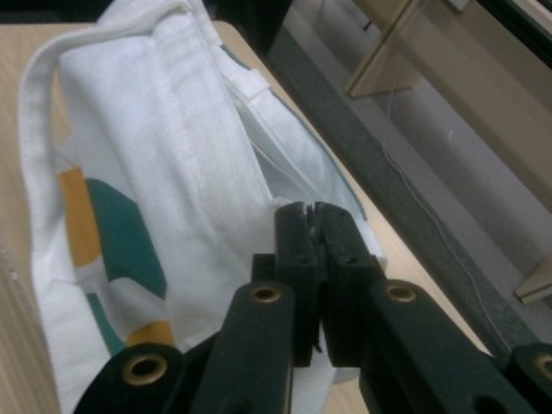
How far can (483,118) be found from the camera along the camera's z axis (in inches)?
52.36

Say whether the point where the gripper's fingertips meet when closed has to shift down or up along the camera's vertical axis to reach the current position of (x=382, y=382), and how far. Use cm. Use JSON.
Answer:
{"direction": "down", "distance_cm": 2.5}

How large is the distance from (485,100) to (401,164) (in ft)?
1.31

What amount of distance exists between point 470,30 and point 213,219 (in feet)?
4.75

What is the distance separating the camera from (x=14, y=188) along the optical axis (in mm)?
372

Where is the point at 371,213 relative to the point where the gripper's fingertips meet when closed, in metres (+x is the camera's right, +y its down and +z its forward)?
(0.129, 0.002, 0.427)

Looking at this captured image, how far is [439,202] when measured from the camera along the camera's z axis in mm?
1554

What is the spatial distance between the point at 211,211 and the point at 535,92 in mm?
1401

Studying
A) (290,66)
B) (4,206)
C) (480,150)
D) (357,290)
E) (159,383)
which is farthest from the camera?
(480,150)

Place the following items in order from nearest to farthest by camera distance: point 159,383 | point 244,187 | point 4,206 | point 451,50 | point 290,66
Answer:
point 159,383 → point 244,187 → point 4,206 → point 451,50 → point 290,66

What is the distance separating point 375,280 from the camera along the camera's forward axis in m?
0.08

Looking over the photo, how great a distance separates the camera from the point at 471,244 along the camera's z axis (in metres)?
1.49

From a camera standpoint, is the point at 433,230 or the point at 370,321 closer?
the point at 370,321

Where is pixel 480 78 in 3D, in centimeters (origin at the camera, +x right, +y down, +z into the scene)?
(70.6, -44.4, 129.3)

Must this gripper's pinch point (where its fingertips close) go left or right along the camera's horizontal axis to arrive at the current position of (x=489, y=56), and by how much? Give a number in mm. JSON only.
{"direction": "right", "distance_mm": 703}

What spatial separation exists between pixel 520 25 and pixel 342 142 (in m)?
0.68

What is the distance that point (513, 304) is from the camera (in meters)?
1.40

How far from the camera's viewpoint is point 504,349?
1.27 m

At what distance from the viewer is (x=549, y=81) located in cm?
115.3

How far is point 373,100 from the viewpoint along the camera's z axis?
5.792 ft

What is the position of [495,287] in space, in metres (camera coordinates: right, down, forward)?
(0.832, 0.304, 1.417)

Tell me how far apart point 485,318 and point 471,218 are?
445 millimetres

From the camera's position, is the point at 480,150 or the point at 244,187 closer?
the point at 244,187

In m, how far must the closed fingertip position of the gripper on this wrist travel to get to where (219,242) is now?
0.04

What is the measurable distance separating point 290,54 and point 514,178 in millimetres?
1272

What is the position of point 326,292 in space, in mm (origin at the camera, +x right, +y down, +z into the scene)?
(11, 19, 84)

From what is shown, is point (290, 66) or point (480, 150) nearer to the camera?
point (290, 66)
